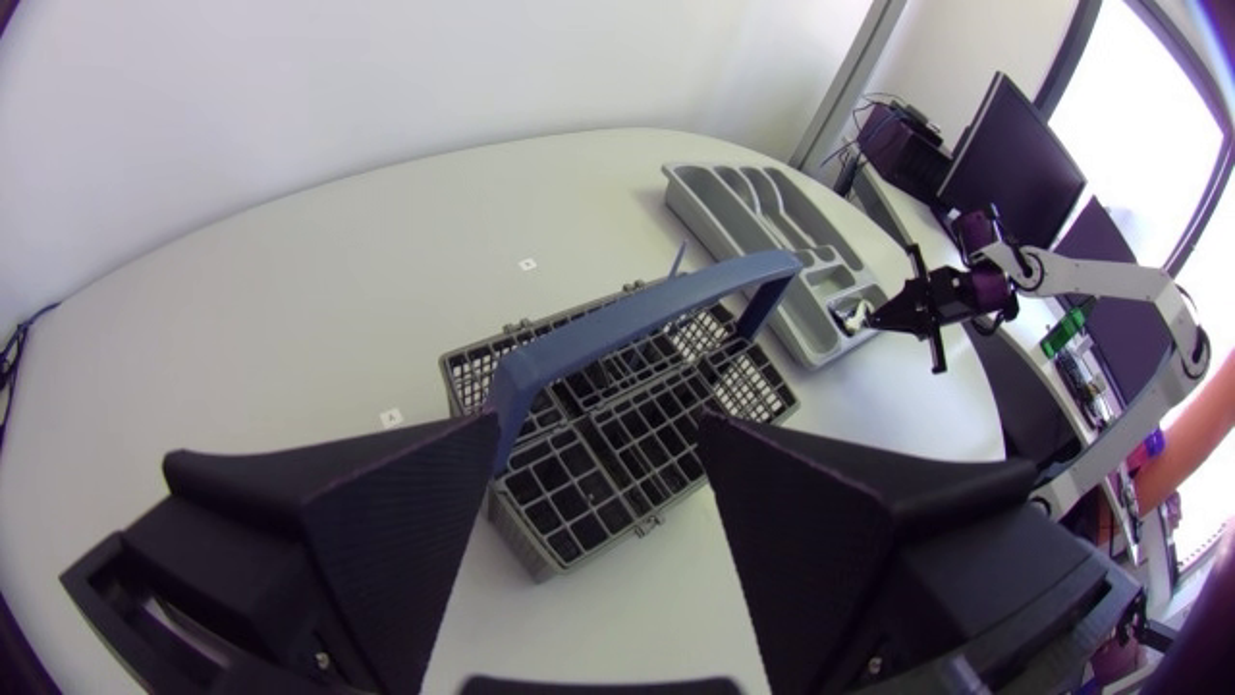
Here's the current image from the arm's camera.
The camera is 34.7 centimeters above the tabletop.
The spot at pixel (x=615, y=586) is 0.0 centimeters above the tabletop.
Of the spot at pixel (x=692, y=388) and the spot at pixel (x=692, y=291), the spot at pixel (x=692, y=388) is lower.
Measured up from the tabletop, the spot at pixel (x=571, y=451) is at 11.5 centimeters.
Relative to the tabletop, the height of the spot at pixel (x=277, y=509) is 29.8 centimeters.
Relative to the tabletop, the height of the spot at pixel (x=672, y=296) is 21.7 centimeters.
